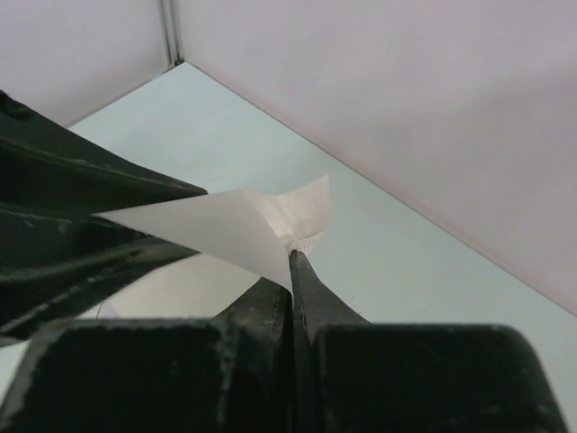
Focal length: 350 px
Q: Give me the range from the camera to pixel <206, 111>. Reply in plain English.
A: In this image, the depth of pixel <206, 111> is roughly 760mm.
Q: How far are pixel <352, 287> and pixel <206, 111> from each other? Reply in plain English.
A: In the real scene, pixel <352, 287> and pixel <206, 111> are separated by 479mm, point to point.
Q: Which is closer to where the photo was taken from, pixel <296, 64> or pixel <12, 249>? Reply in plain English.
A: Comparing pixel <296, 64> with pixel <12, 249>, the nearer to the camera is pixel <12, 249>.
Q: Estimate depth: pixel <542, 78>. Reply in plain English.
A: Pixel <542, 78> appears at a camera distance of 448mm.
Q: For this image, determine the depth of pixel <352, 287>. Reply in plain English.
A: From the viewpoint of this photo, pixel <352, 287> is 594mm away.
